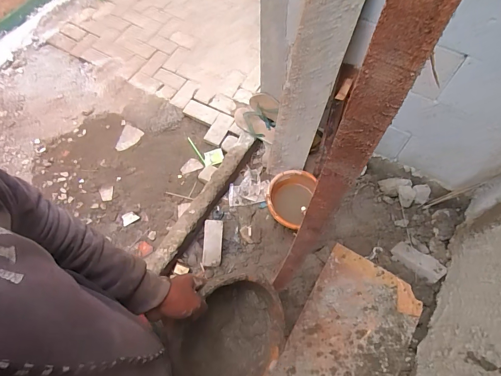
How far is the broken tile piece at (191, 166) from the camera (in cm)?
189.0
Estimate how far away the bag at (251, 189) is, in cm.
160.3
